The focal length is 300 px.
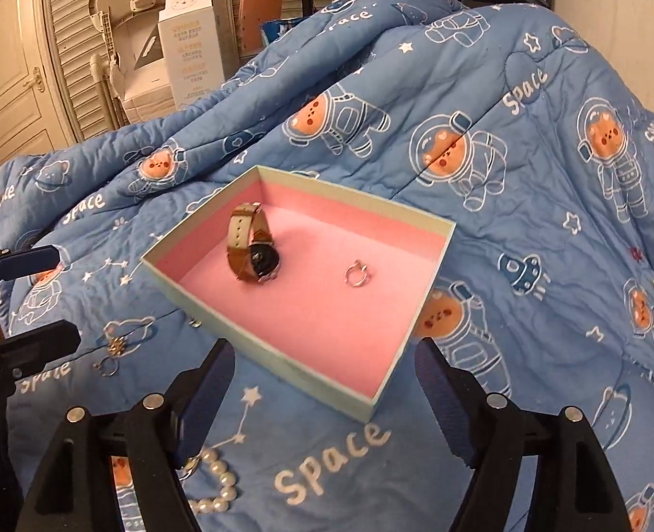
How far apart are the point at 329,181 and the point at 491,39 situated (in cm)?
24.3

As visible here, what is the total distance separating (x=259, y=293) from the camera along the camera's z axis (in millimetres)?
233

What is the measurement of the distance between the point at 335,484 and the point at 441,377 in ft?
0.355

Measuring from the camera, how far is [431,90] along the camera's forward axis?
0.237m

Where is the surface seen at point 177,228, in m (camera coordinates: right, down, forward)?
(-0.124, -0.031, 0.223)

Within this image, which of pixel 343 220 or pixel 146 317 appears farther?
pixel 343 220

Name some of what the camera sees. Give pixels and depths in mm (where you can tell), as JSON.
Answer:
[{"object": "small silver ring", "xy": [356, 273]}, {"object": "thin ring", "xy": [105, 367]}, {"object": "white carton", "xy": [189, 39], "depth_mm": 392}, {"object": "pearl bracelet", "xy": [216, 480]}, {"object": "gold earring", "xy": [116, 346], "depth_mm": 194}, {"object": "pale green box", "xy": [352, 196], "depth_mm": 244}]

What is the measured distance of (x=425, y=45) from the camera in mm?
213

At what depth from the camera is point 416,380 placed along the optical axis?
0.583 feet

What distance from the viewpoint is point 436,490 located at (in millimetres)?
128

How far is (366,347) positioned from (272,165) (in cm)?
23.0

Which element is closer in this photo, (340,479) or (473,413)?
(473,413)

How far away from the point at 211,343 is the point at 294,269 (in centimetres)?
9.3

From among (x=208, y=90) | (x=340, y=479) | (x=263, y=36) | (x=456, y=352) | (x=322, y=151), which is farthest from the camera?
(x=208, y=90)

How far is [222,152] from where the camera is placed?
0.323m

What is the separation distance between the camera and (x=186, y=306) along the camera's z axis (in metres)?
0.200

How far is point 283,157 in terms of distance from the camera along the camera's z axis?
1.031ft

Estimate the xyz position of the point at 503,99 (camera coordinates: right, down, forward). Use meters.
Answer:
(0.174, -0.163, 0.217)
